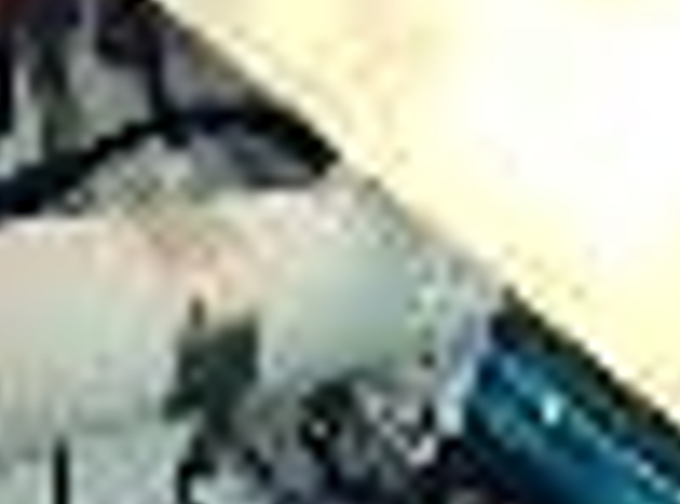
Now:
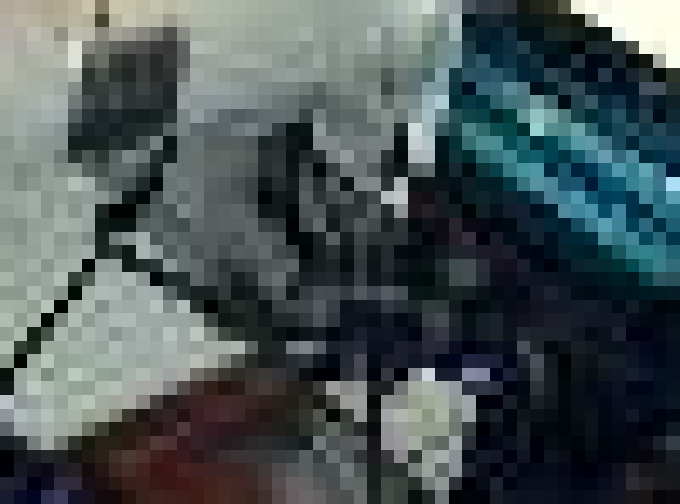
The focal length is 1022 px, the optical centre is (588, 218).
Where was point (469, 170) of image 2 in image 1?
[488, 439]
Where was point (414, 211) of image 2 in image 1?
[437, 464]
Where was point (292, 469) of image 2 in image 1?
out of view
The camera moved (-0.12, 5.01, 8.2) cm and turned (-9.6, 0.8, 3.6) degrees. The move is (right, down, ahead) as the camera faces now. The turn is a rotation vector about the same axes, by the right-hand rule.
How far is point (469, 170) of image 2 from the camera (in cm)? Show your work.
Same point in image 1: (488, 439)
Lens distortion: small
Corrected for the turn = (488, 439) rotated by (9.6, -0.8, -3.6) degrees = (484, 271)
Disparity in y = 271 - 170 = 101 px
Pixels from centre = 271 - 218 = 53 px
Depth = (focal length * move down - pixels from centre * move ahead) / disparity = (1022 * 5.01 - 53 * 8.2) / 101 = (5120.22 - 434.6) / 101 = 4685.62 / 101 = 46.4 cm
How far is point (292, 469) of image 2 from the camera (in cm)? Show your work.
Same point in image 1: out of view, so can't triangulate
Depth ≈ 166.6 cm
